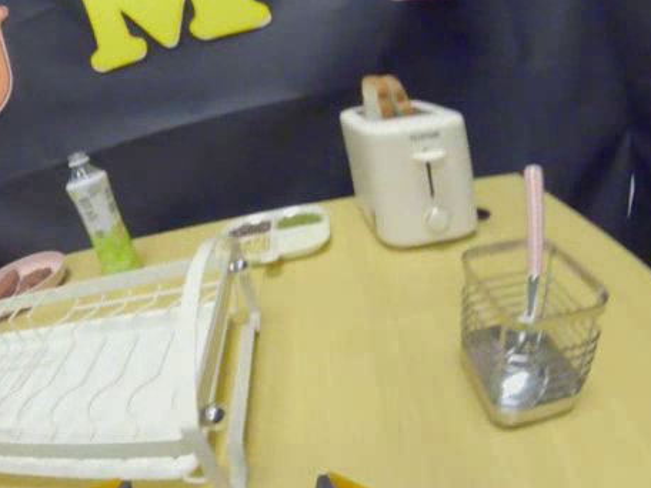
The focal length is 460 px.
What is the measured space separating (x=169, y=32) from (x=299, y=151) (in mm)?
361

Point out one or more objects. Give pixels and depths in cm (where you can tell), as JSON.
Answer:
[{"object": "green tube", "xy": [102, 213], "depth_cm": 58.4}, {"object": "wooden table", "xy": [359, 395], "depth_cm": 31.6}, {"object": "white wire dish rack", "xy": [59, 374]}, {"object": "wire basket", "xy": [528, 333]}, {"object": "white toaster", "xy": [411, 170], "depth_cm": 50.6}, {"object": "small tray", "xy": [280, 234], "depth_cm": 63.9}]

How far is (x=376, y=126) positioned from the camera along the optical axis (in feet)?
1.672

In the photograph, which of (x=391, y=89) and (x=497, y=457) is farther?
(x=391, y=89)

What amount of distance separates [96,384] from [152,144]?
596mm

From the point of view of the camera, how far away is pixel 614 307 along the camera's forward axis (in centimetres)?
39.5

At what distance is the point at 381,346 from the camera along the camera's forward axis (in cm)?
37.7

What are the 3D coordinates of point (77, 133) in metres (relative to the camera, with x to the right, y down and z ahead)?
(-0.461, -0.265, 0.778)

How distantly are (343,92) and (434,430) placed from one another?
710 mm

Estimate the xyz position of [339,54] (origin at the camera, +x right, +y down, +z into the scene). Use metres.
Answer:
(0.042, -0.402, 0.787)

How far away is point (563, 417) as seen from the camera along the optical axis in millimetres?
268

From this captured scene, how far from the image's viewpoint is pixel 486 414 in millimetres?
282

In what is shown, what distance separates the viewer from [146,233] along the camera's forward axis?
2.826 ft

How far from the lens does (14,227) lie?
2.651ft

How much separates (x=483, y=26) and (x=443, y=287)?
661mm

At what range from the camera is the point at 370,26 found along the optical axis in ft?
2.522

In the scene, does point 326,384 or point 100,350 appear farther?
point 100,350

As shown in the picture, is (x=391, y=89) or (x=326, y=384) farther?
(x=391, y=89)
